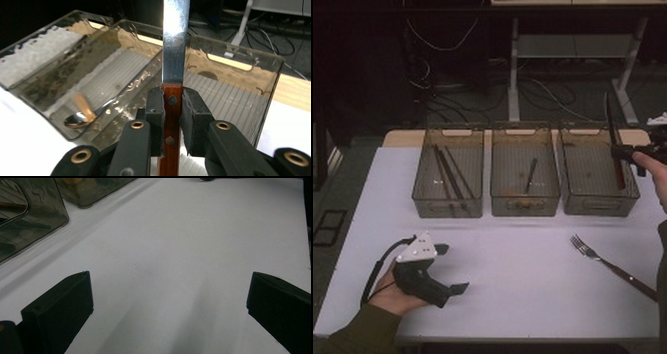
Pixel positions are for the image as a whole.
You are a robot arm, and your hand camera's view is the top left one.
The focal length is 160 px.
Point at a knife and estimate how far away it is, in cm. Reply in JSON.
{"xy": [175, 44], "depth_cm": 8.9}
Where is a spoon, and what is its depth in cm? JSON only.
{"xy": [78, 118], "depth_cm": 28.5}
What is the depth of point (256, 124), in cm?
20.0
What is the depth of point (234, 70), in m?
0.29
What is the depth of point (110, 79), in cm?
35.8
